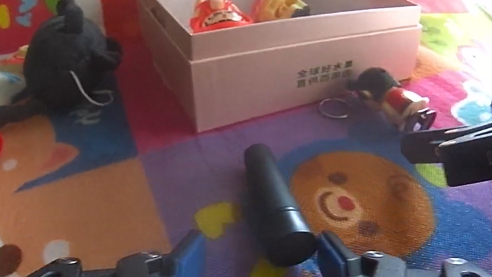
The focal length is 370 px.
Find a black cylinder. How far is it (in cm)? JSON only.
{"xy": [286, 237], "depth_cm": 14.3}
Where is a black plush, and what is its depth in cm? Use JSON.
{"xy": [68, 45], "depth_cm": 23.7}
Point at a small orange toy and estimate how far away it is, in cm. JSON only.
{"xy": [214, 13], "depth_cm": 29.7}
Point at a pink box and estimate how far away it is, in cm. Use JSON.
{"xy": [228, 76], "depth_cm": 22.7}
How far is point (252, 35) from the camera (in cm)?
22.0
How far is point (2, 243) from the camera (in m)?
0.167
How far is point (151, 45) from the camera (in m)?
0.329
